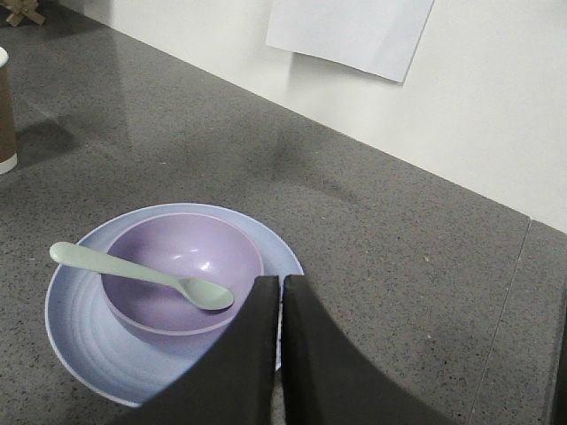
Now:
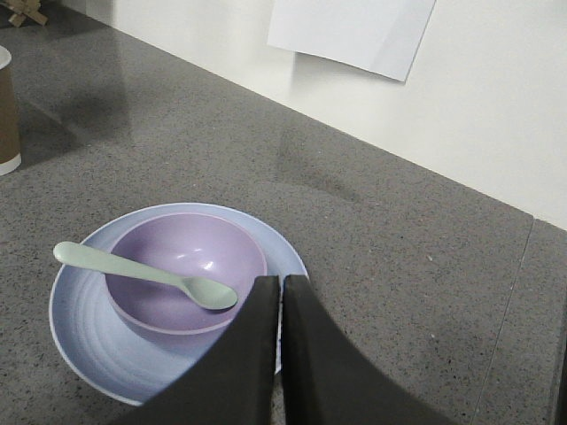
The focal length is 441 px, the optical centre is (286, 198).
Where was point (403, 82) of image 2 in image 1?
[401, 83]
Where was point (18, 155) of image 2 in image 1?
[14, 155]
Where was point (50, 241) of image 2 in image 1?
[46, 241]
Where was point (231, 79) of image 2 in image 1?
[229, 79]
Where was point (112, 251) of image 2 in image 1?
[109, 252]
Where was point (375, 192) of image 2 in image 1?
[372, 193]
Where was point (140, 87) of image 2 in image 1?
[137, 87]
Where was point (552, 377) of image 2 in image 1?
[547, 378]
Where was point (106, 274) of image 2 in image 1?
[102, 275]
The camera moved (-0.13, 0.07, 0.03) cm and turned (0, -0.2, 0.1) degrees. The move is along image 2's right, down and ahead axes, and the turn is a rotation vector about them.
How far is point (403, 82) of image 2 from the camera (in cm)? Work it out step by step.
Match in image 1: (401, 83)
Lens distortion: small
With the camera's turn undone = (401, 83) rotated by (0, 0.2, -0.1) degrees = (402, 83)
Shift in x = 402 - 403 = -1 px, too small to triangulate
Depth by eye ≈ 62.2 cm
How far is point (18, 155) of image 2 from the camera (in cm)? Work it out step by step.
Match in image 1: (14, 155)
Lens distortion: small
With the camera's turn undone = (14, 155) rotated by (0, 0.2, -0.1) degrees = (16, 156)
Shift in x = 16 - 18 = -2 px, too small to triangulate
Depth by eye ≈ 52.3 cm
